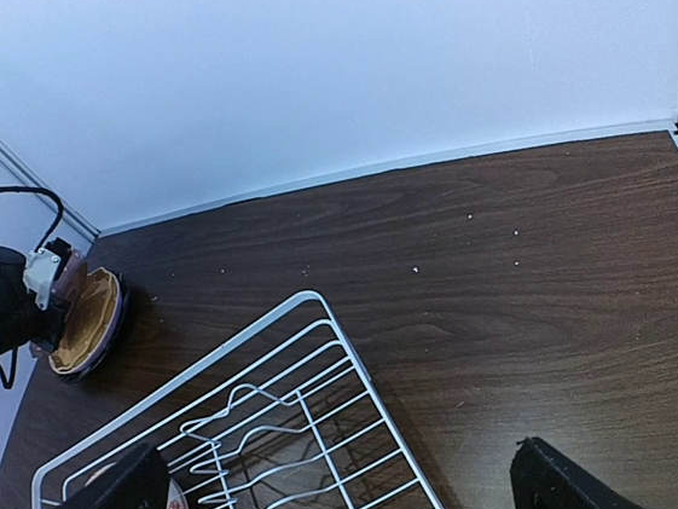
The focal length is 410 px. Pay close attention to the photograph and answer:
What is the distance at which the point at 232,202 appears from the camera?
0.662 metres

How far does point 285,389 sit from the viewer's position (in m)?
0.406

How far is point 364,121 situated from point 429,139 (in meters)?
0.089

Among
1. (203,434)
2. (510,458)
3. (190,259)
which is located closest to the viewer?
(510,458)

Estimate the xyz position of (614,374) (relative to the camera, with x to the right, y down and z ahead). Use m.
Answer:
(0.226, 0.098, 0.275)

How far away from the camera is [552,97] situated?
42.5 cm

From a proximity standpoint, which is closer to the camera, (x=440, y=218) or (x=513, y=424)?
(x=513, y=424)

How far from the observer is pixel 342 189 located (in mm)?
557

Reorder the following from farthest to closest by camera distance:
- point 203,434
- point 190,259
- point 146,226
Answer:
point 146,226 > point 190,259 > point 203,434

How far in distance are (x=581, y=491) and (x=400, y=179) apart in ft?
1.571

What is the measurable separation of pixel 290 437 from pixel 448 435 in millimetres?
153

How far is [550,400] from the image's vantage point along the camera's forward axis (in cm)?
29.0

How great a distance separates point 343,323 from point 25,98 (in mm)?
698

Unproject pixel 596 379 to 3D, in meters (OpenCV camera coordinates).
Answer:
(0.211, 0.102, 0.281)

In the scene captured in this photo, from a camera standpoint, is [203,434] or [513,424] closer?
[513,424]

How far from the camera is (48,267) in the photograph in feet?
1.433

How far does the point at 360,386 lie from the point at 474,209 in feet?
0.742

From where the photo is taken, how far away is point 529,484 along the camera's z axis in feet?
0.272

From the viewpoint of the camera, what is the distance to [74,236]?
85.6 centimetres

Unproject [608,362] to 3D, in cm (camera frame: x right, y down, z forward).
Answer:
(22.4, 9.0, 28.3)

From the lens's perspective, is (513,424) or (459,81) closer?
(513,424)

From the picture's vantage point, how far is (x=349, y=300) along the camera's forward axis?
0.441 metres

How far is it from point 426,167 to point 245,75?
0.863ft
